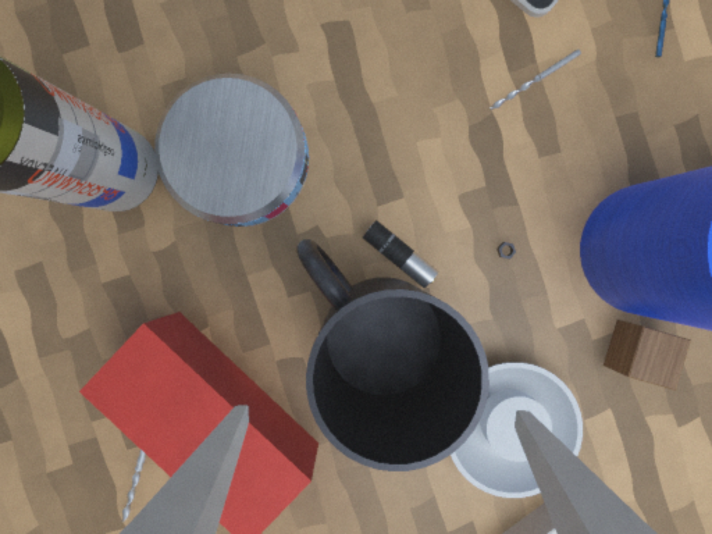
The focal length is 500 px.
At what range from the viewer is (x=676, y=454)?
318 mm

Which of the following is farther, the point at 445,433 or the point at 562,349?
the point at 562,349

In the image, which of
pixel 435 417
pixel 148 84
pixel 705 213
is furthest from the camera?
pixel 148 84

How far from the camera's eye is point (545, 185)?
0.313 m

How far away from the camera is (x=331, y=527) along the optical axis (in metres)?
0.319

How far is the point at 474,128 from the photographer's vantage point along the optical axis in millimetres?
312

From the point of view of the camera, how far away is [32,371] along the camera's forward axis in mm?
316

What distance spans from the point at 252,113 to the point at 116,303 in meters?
0.149

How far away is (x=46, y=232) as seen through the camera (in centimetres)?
31.4

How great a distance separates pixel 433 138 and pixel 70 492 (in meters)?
0.323

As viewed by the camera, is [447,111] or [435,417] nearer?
[435,417]

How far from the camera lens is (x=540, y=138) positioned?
31.2 centimetres

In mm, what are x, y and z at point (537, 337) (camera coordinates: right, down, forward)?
(115, 45, 315)

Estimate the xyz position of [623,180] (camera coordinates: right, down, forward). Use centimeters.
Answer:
(16.8, -5.5, 31.3)

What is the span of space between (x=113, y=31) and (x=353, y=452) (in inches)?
11.38

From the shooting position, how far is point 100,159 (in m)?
0.240

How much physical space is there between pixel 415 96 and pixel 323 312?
0.147 meters
